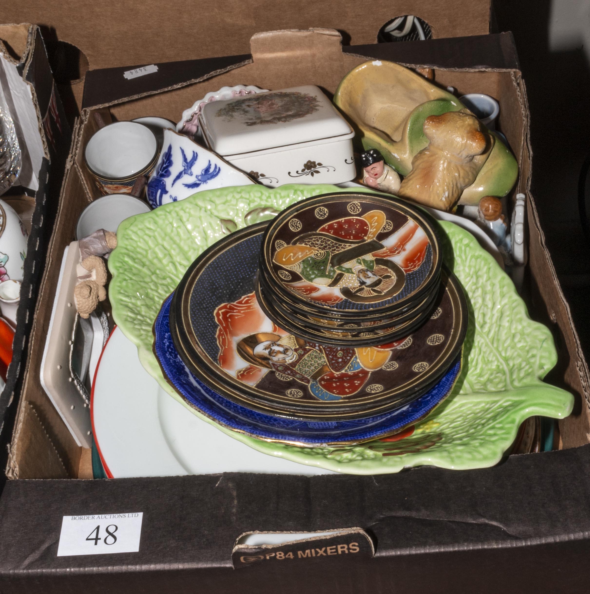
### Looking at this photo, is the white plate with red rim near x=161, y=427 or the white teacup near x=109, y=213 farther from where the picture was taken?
white teacup

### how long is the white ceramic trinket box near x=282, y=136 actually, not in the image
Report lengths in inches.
5.3

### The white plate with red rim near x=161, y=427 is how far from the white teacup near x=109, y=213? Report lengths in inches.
9.6

